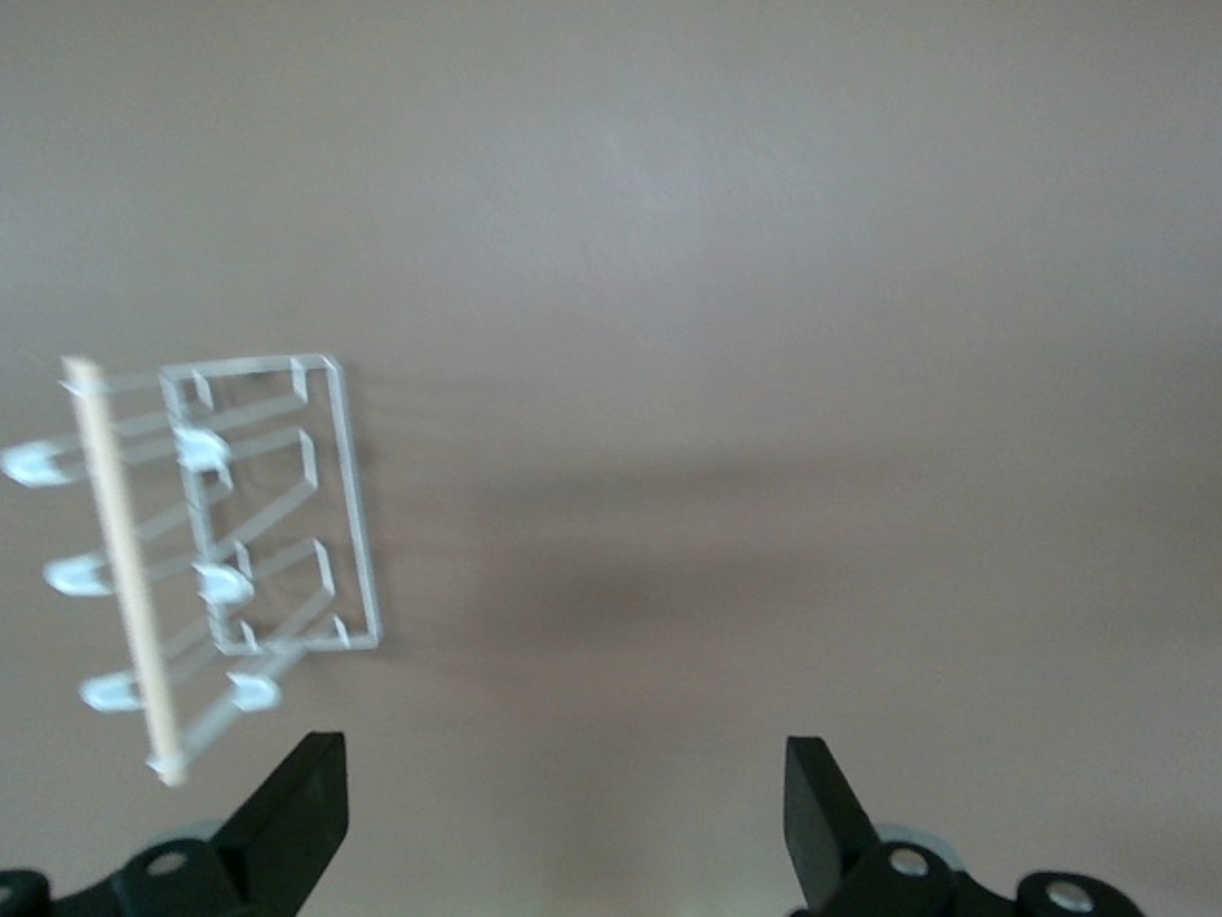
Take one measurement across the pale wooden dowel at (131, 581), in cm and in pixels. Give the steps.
Real size ~ 25.1 cm
Edge pixels: (82, 360), (176, 783)
Size in pixels = sqrt((176 - 82)**2 + (783 - 360)**2) = 433 px
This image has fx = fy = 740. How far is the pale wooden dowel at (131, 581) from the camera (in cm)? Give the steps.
Distance = focal length * real size / size in pixels = 740 * 25.1 / 433 = 42.9 cm
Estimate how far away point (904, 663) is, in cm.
57.6
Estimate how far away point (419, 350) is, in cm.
54.4
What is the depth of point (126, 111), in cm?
51.9
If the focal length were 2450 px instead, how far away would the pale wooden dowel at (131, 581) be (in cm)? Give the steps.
Distance = focal length * real size / size in pixels = 2450 * 25.1 / 433 = 142.0 cm
